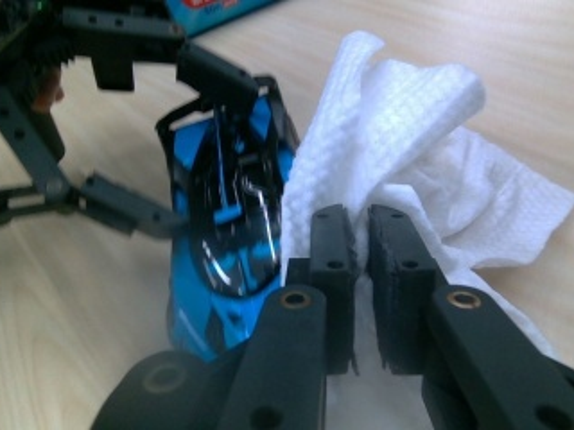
The estimated depth of the wipe at pixel <411, 151> from the camera is 3.7 in.
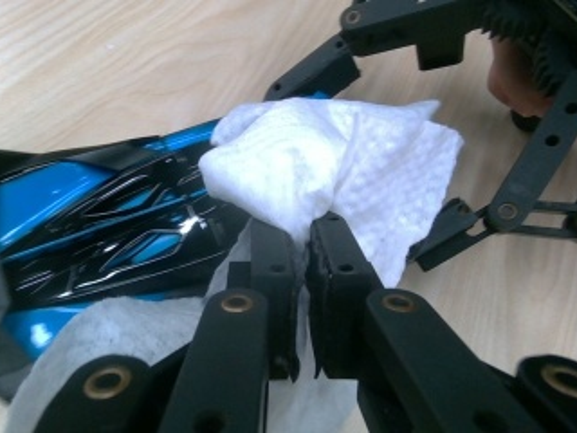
The estimated depth of the white wipe at pixel <327, 170> from the camera is 3.5 in.
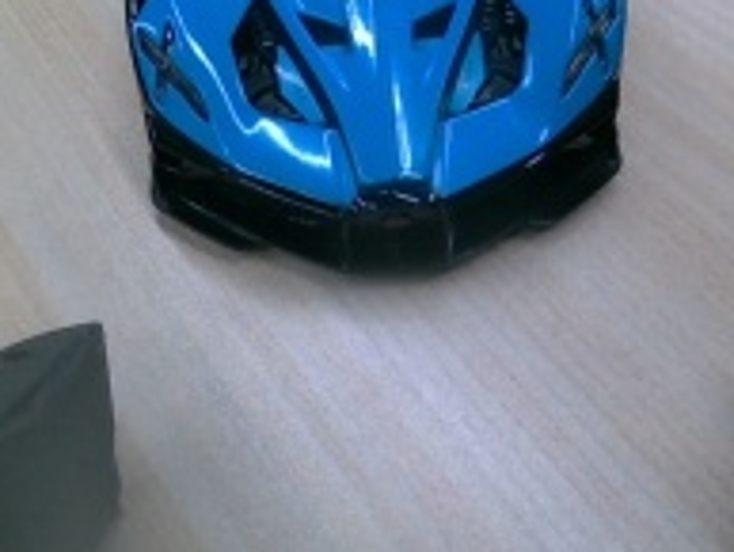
The estimated depth of the car at pixel <378, 32> from the camera is 4.4 in.
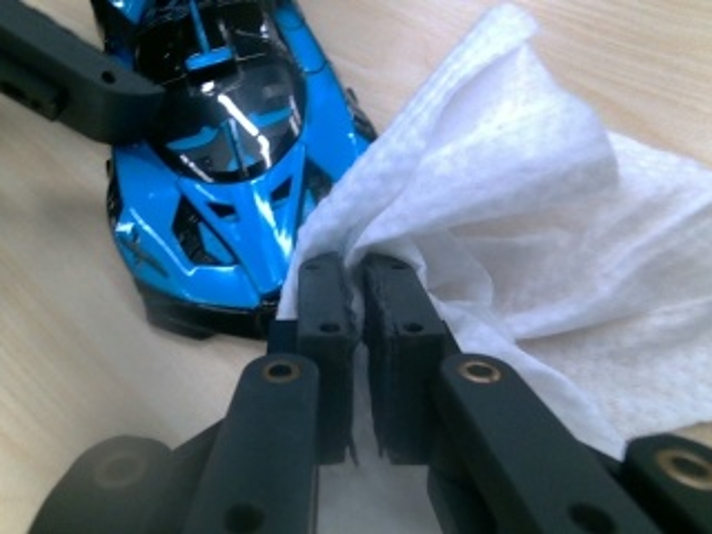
The estimated depth of the surface at <673, 65> from the camera is 6.5 in.
